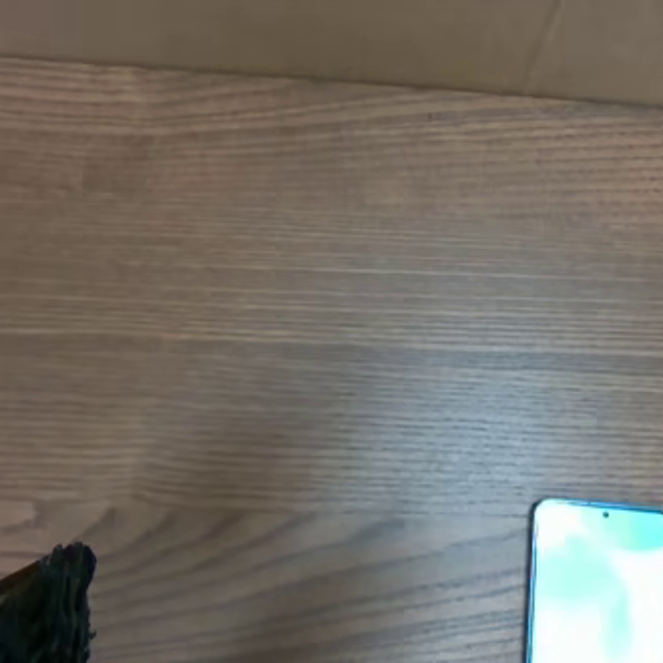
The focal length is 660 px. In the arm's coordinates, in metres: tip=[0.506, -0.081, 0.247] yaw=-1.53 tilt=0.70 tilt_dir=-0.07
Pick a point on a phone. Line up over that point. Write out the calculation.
Phone: at (601, 561)
Where the gripper would land: (356, 543)
Error right in the picture ≈ 0.127 m
Error up in the picture ≈ -0.007 m
Picture right, in the arm's axes = (cos(yaw), sin(yaw)) = (cos(-1.53), sin(-1.53)) = (0.041, -0.999)
Picture up, in the arm's axes = (-sin(yaw), cos(yaw)) = (0.999, 0.041)
Move = error right × picture right + error up × picture up = 0.127 × (0.041, -0.999) + (-0.007) × (0.999, 0.041) = (-0.002, -0.127) m
New position = tip + move = (0.506, -0.081) + (-0.002, -0.127) = (0.504, -0.208) m
Length of the move = √((-0.002)² + (-0.127)²) = 0.127 m
Lined up before the move (within 0.02 m)? 0.127 ≥ 0.02, so no
